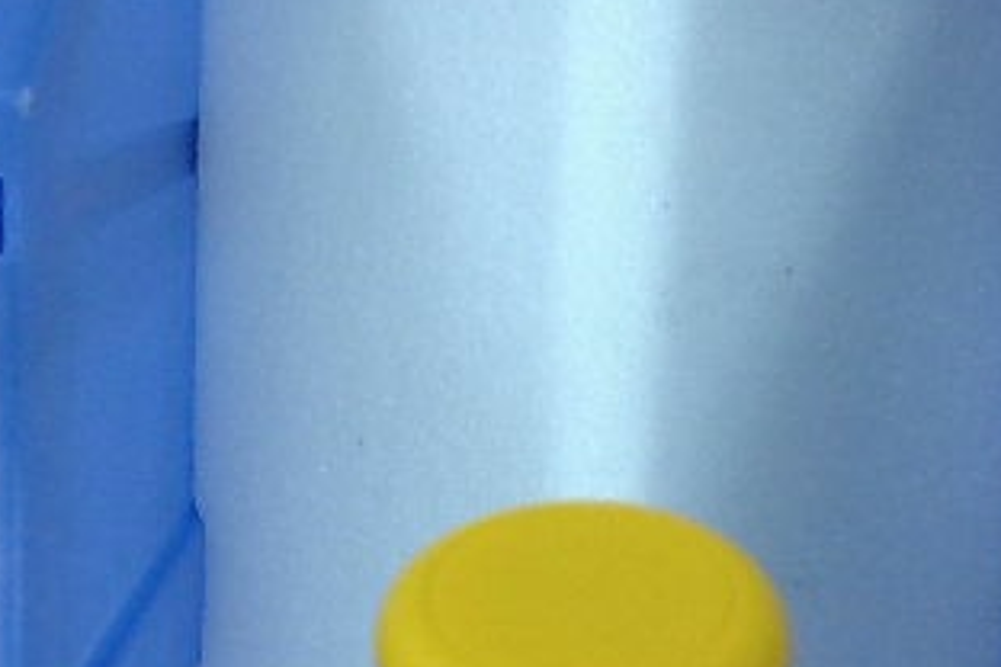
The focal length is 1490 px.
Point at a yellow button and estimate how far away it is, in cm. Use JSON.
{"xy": [575, 642], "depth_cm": 13.9}
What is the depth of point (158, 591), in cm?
27.6
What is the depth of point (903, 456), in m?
0.309
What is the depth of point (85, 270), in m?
0.224
